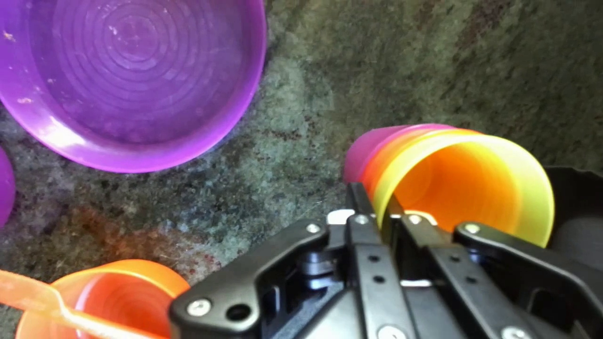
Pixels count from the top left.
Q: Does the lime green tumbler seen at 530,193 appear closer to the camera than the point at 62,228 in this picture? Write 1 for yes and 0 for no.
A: 1
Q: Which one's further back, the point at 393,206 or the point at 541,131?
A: the point at 541,131
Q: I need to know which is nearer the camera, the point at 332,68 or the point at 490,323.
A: the point at 490,323
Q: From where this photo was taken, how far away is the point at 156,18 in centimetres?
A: 24.1 cm
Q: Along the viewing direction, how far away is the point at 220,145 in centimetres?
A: 25.8 cm
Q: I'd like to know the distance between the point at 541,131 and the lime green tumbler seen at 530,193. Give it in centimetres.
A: 13.7 cm
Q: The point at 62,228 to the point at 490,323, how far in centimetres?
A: 29.2 cm
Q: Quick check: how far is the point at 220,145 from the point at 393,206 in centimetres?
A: 15.6 cm
